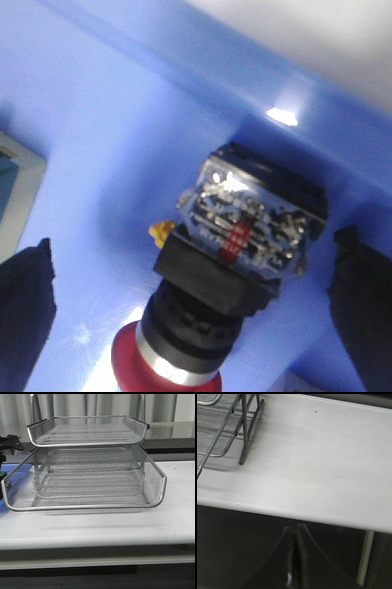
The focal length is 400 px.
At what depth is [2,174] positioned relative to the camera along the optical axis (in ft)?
0.425

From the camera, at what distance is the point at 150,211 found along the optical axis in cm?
14.2

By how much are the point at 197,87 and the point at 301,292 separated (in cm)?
7.4

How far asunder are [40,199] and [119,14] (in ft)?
0.277

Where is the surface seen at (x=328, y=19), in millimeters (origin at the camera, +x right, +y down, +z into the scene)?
(37, -49, 111)

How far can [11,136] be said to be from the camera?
0.151 metres

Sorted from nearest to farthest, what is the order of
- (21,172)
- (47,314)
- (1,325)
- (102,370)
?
(1,325) → (47,314) → (21,172) → (102,370)

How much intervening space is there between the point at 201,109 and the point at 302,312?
7.4 centimetres

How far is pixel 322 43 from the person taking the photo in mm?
112

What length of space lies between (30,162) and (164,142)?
5.0cm

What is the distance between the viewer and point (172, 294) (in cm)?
11.8

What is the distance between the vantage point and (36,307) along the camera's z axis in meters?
0.097

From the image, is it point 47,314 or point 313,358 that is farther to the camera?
point 313,358

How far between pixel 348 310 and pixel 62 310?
11.5 cm

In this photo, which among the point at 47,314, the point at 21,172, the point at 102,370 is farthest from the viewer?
the point at 102,370

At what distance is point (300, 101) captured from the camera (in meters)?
0.091

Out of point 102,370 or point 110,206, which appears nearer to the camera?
point 110,206

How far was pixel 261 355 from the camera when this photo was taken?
5.69 inches

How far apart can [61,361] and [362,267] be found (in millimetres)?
138

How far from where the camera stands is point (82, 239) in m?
0.155

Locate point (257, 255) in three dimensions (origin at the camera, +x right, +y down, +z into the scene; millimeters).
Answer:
(16, 15, 102)

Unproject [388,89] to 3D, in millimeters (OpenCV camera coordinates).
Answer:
(53, -29, 111)

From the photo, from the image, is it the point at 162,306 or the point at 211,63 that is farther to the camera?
the point at 162,306
